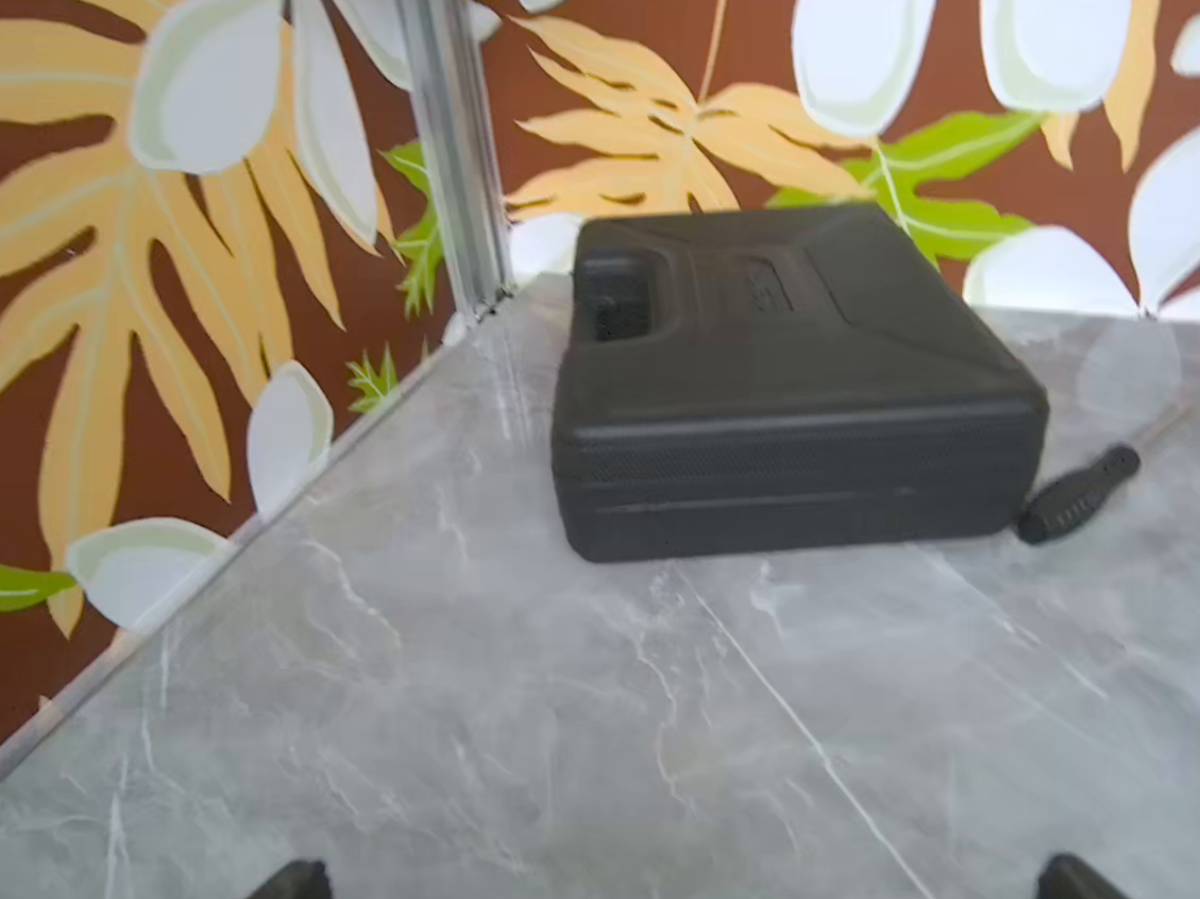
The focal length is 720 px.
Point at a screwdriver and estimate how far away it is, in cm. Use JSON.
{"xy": [1075, 495], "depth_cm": 29.0}
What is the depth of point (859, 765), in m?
0.219
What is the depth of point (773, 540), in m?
0.284
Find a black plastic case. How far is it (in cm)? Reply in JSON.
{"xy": [791, 397], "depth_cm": 25.9}
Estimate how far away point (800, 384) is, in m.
0.266
